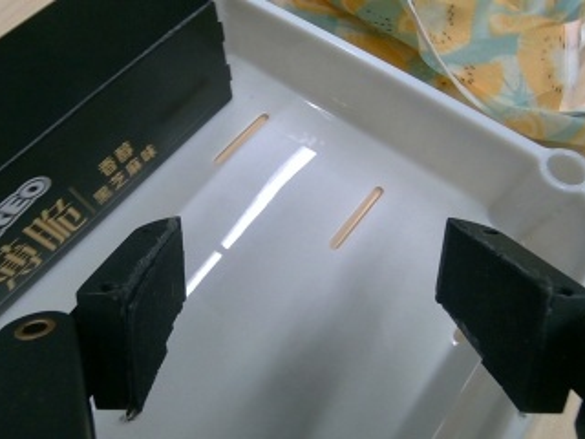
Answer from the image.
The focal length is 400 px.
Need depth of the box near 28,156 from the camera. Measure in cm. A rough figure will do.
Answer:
12 cm
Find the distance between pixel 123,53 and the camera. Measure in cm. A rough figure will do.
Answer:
13 cm
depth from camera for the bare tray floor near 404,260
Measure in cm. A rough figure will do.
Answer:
16 cm
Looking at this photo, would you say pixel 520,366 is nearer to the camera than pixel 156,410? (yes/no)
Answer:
yes
